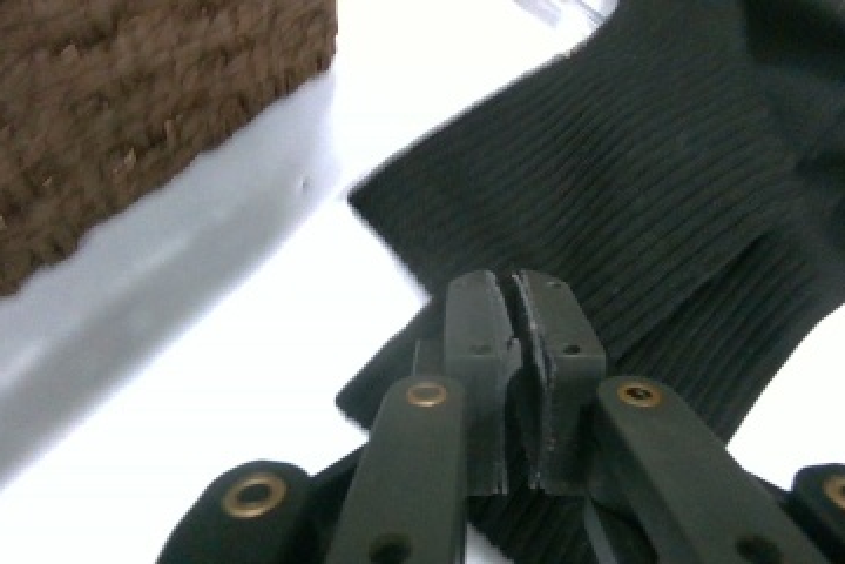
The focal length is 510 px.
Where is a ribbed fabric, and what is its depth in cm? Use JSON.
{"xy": [667, 175], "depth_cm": 10.8}
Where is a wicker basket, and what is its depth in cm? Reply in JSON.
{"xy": [111, 85], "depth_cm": 9.3}
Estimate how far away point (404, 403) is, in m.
0.067
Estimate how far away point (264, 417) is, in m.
0.106
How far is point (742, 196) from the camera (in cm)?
10.8
